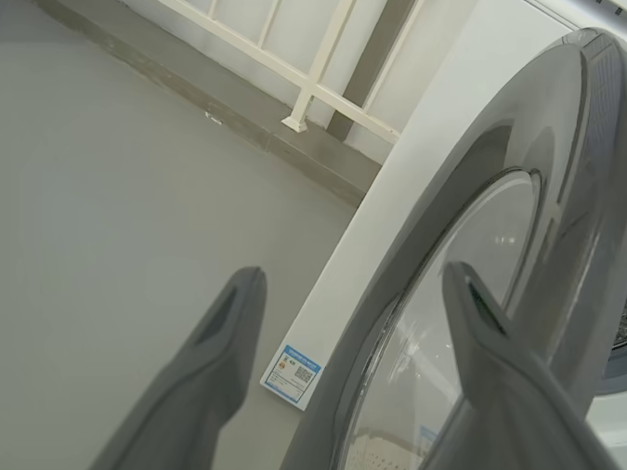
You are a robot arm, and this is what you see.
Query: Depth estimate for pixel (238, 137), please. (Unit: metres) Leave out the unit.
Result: 1.269
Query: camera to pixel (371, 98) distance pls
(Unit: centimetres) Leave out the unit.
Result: 122.1
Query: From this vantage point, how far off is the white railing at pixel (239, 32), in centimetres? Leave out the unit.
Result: 120.8
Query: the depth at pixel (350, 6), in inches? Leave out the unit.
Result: 41.5
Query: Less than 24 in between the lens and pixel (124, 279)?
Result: no
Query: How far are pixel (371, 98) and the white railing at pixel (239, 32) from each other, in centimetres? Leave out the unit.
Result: 39.5
